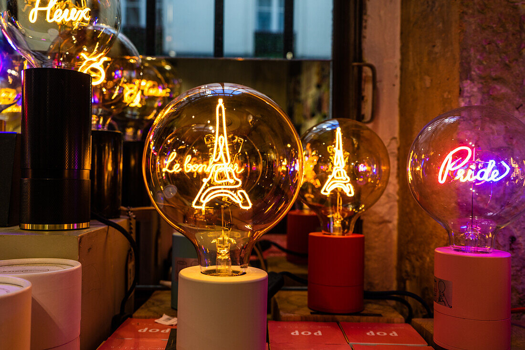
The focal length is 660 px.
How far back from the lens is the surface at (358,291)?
68.1 cm

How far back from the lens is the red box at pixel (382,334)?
63.0 cm

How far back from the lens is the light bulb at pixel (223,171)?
51.0 cm

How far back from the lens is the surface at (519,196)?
56.0 cm

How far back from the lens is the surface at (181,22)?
89.2 cm

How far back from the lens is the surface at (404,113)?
81.8 cm

